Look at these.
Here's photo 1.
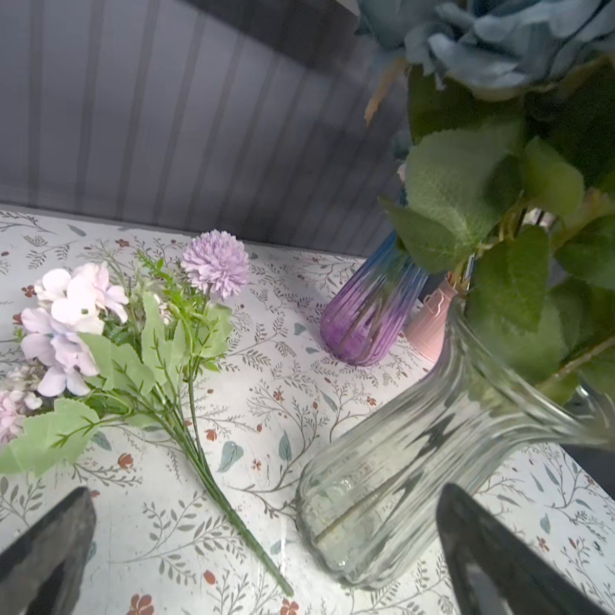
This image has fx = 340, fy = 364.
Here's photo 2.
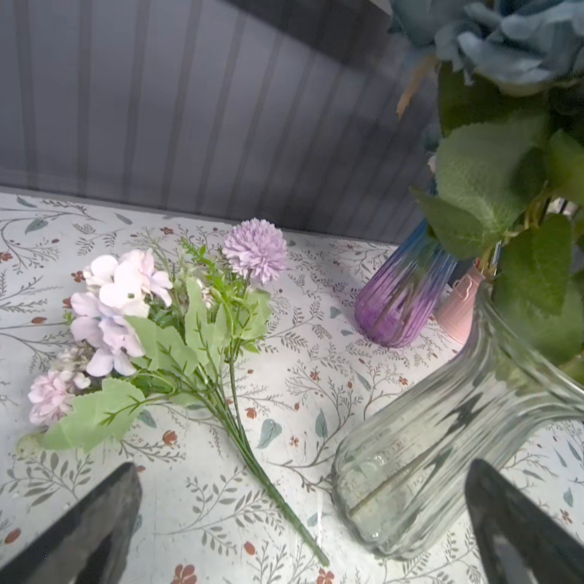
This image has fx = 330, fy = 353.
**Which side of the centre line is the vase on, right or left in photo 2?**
right

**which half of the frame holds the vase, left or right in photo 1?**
right

